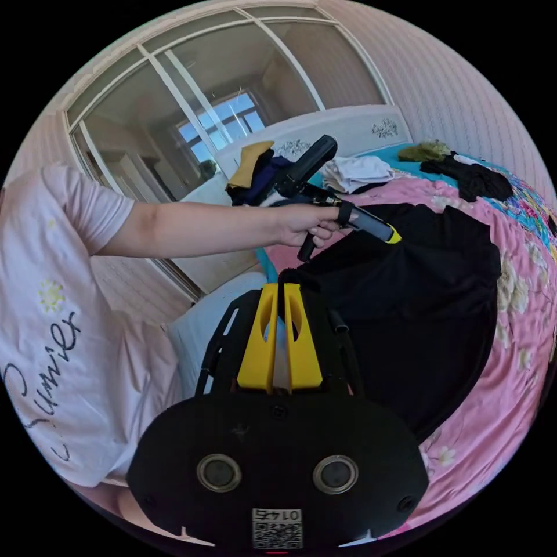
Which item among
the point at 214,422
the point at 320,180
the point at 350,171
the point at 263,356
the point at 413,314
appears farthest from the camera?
the point at 320,180

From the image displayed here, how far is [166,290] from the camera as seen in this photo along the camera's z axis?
1.45 meters

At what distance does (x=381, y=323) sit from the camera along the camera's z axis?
276 millimetres

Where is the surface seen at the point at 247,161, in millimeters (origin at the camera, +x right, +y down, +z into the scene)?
(-164, -655, 720)

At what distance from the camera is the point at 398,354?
227 millimetres

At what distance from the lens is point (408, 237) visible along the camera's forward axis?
14.29 inches

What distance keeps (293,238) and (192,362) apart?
38.1cm

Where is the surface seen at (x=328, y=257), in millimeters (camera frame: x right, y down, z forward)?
(147, -74, 455)

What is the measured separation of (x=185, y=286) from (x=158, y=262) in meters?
0.41

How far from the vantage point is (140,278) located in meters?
1.18

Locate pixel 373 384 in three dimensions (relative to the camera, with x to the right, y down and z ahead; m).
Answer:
(0.170, 0.179, 0.226)

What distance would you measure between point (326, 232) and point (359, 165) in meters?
0.65

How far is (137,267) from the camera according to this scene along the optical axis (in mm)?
1189

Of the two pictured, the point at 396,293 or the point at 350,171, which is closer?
the point at 396,293

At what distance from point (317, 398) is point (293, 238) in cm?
26.2

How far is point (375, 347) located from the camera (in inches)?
10.20

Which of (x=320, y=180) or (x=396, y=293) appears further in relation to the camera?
(x=320, y=180)

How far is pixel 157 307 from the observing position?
124.1 cm

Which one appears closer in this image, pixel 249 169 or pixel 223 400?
pixel 223 400

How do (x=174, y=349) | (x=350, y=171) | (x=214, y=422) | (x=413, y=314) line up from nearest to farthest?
(x=214, y=422), (x=413, y=314), (x=174, y=349), (x=350, y=171)

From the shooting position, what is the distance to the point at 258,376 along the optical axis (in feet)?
0.20

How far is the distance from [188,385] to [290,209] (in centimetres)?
44.6

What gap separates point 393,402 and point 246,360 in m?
0.29
